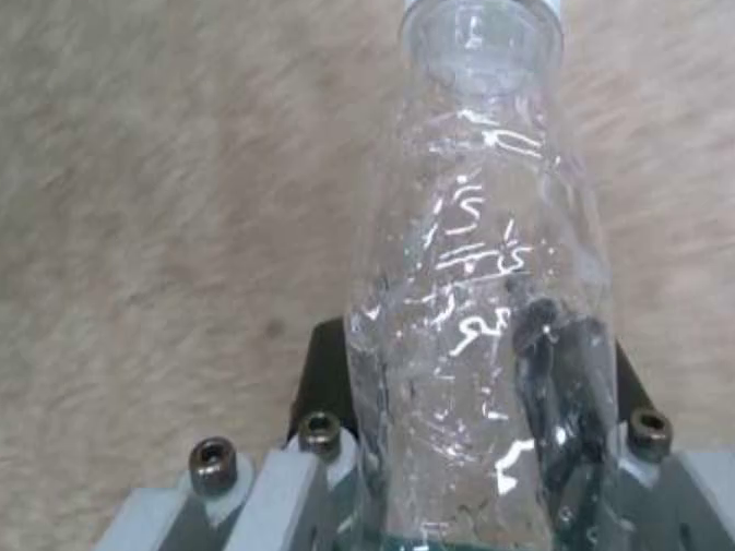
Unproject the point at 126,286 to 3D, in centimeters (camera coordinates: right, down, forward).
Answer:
(-6.5, 0.2, 14.8)

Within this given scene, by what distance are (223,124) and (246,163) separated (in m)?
0.012

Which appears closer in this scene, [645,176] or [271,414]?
[271,414]

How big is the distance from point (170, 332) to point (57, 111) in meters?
0.059

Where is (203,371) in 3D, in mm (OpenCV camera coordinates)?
(-43, 19, 144)

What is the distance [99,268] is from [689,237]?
0.182m

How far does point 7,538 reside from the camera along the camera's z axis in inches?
5.06

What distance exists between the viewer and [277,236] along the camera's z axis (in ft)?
0.513

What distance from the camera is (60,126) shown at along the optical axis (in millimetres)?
158

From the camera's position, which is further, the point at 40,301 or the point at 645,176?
the point at 645,176

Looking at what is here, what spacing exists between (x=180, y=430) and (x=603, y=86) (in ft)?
0.526

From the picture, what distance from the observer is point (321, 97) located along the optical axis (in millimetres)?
170

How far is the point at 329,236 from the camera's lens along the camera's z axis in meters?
0.159

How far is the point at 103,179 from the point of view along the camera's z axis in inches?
6.09

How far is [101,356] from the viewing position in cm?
14.2

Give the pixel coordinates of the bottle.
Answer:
[479,367]

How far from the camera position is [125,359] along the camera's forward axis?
14.3 cm
